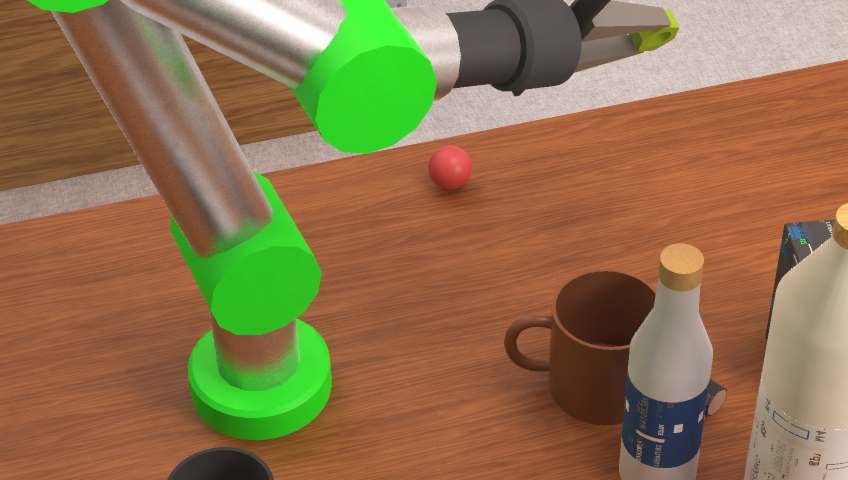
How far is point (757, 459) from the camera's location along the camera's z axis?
1.25 meters

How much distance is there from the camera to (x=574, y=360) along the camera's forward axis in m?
1.35

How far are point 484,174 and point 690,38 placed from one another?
159.9cm

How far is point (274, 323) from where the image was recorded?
1309mm

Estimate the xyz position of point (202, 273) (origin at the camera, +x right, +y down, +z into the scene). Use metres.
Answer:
(-0.163, 0.025, 1.276)

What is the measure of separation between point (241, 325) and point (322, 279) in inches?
8.88

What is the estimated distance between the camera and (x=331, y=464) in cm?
136.5

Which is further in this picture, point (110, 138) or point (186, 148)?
point (110, 138)

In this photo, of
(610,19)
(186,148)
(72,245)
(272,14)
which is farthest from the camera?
(72,245)

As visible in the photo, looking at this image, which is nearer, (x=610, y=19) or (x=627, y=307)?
(x=610, y=19)

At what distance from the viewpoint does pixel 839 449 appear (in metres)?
1.20

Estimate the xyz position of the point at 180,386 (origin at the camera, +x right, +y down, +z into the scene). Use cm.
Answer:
(-20.0, 12.0, 142.7)

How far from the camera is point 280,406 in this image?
1.36m

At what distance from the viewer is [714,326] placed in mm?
1464

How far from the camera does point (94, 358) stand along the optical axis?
4.763ft

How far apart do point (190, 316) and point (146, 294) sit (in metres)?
0.05

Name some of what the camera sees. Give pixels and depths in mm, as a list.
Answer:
- ball (449, 167): 1566 mm
- mug (596, 321): 1428 mm

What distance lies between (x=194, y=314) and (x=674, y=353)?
1.489 ft
